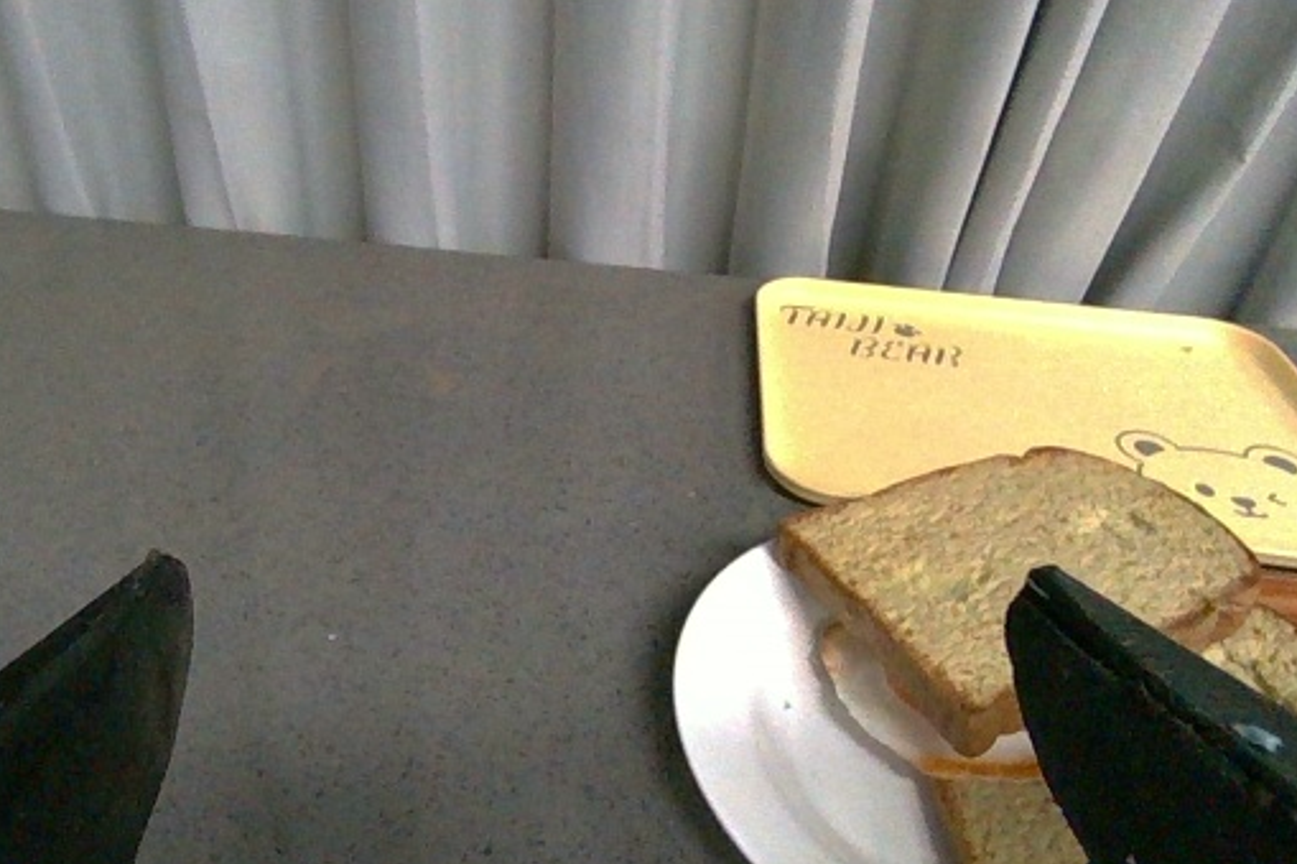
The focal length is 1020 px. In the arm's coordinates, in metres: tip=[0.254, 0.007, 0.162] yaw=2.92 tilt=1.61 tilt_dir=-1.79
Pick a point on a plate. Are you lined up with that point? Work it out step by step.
Plate: at (834, 824)
Where the gripper would land if it went straight down: below the picture
Error right in the picture ≈ 0.112 m
Error up in the picture ≈ 0.150 m
Picture right, in the arm's axes = (cos(yaw), sin(yaw)) = (cos(2.92), sin(2.92)) = (-0.976, 0.220)
Picture up, in the arm's axes = (-sin(yaw), cos(yaw)) = (-0.220, -0.976)
Move = error right × picture right + error up × picture up = 0.112 × (-0.976, 0.220) + 0.150 × (-0.220, -0.976) = (-0.142, -0.122) m
Target = tip + move = (0.254, 0.007) + (-0.142, -0.122) = (0.112, -0.115) m
Length of the move = √((-0.142)² + (-0.122)²) = 0.187 m
Lined up (within 0.02 m)? 0.187 ≥ 0.02, so no
